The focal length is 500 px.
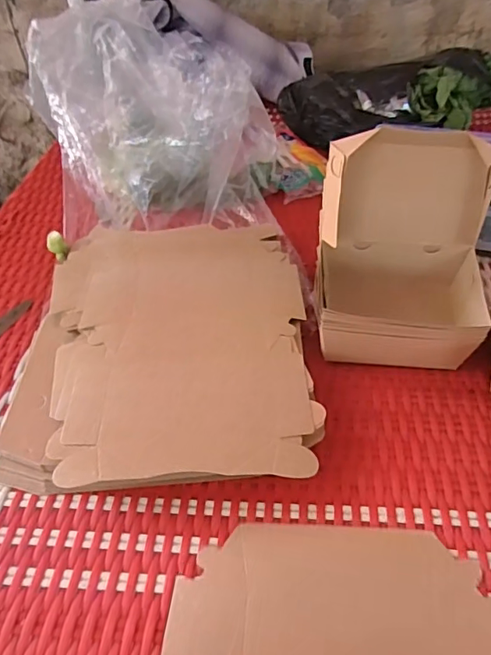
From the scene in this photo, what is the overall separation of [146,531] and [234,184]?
1.524 ft

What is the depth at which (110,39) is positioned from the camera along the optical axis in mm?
627

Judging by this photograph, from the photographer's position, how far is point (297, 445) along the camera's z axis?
15.35 inches

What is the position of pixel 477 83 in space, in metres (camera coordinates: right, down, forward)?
(0.357, -0.376, 0.772)

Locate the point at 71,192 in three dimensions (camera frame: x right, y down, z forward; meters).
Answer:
(-0.219, -0.169, 0.636)

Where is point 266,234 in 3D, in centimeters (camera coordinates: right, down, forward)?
(2.6, -11.1, 60.0)

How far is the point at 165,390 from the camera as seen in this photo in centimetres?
42.8

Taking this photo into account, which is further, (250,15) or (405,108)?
(250,15)

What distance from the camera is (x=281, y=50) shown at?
928mm

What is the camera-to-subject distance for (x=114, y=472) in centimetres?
37.3

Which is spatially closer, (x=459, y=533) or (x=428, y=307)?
(x=459, y=533)

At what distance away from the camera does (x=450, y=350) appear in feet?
1.45

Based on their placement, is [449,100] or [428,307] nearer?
[428,307]

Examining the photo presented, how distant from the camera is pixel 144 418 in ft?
1.33

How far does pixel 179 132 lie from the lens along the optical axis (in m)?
0.67

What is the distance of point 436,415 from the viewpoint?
1.430 feet

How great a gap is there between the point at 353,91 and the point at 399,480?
629 mm

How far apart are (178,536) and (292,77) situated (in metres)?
0.86

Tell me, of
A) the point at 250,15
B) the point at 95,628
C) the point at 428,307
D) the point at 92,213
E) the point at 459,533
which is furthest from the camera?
the point at 250,15

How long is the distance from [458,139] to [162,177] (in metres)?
0.40

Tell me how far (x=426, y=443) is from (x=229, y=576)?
7.57 inches

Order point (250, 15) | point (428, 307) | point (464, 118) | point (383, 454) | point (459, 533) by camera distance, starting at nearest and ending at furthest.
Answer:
point (459, 533)
point (383, 454)
point (428, 307)
point (464, 118)
point (250, 15)

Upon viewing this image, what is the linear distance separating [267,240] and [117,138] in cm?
25.4
